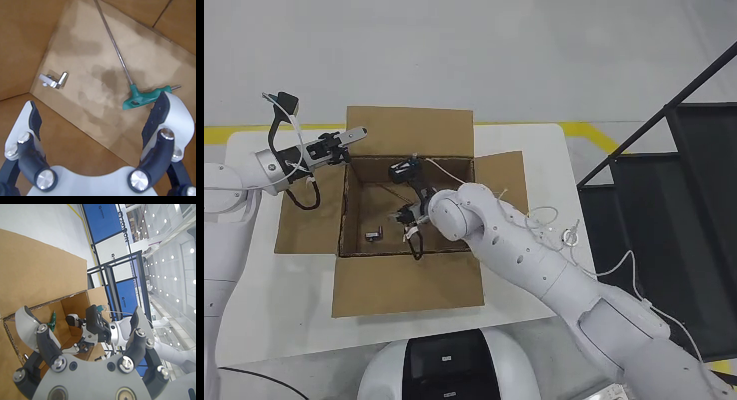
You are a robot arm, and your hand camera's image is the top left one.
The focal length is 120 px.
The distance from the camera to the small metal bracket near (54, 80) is 0.227 m.
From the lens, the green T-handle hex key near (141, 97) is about 0.193 m away.
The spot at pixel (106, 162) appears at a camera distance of 0.224 m.
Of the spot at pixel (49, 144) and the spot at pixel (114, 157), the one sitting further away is the spot at pixel (114, 157).
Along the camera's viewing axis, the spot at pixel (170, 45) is 0.176 m out.
